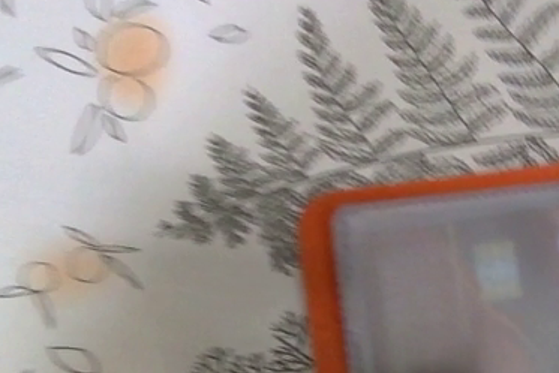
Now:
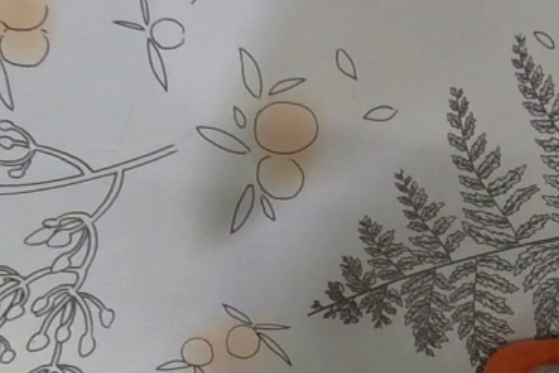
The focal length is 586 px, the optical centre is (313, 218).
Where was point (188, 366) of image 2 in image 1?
[30, 292]
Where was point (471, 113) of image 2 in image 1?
[320, 31]
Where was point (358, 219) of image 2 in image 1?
[208, 138]
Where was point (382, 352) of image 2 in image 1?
[237, 273]
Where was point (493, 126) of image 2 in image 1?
[346, 45]
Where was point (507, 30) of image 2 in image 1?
out of view
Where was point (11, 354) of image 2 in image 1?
out of view
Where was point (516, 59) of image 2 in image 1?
out of view
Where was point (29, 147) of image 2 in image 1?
out of view
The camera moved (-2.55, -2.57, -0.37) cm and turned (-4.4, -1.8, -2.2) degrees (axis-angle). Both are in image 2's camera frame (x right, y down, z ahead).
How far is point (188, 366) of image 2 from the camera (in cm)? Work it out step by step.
Same point in image 1: (30, 292)
Lens distortion: small
Without the rotation = (30, 292) rotated by (4.4, 1.8, 2.2) degrees = (52, 236)
Disparity in x = 52 - 188 = -136 px
Pixels from centre = 52 - 313 = -261 px
Depth = (focal length * move right - pixels from centre * move ahead) / disparity = (586 * (-2.55) - (-261) * (-0.37)) / (-136) = (-1494.3 - 96.57) / (-136) = -1590.87 / (-136) = 11.7 cm
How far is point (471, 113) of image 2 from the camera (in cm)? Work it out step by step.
Same point in image 1: (320, 31)
Lens distortion: small
Without the rotation = (320, 31) rotated by (4.4, 1.8, 2.2) degrees = (347, -19)
Disparity in y = -19 - 113 = -132 px
Pixels from centre = -19 - 218 = -237 px
Depth = (focal length * move down - pixels from centre * move ahead) / disparity = (586 * (-2.57) - (-237) * (-0.37)) / (-132) = (-1506.02 - 87.69) / (-132) = -1593.71 / (-132) = 12.1 cm
